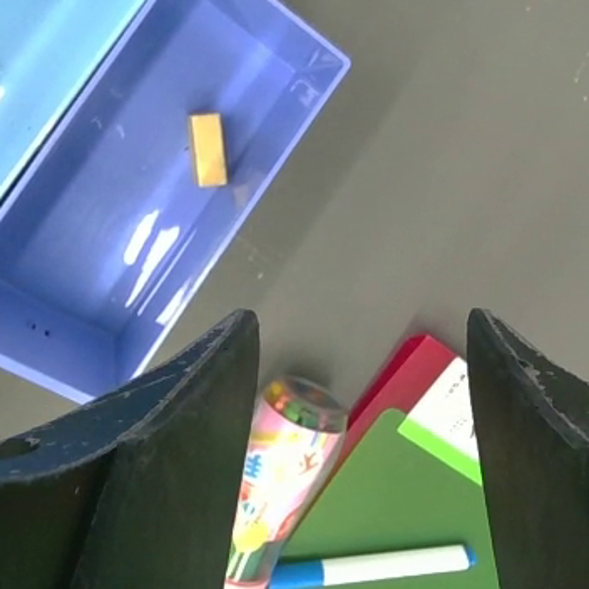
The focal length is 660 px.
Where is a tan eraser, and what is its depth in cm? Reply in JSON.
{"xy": [204, 126], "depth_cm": 29.1}
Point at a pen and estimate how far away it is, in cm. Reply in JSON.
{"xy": [302, 574], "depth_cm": 34.8}
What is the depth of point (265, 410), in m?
0.314
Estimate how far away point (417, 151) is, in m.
0.353
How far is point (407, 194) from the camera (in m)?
0.356
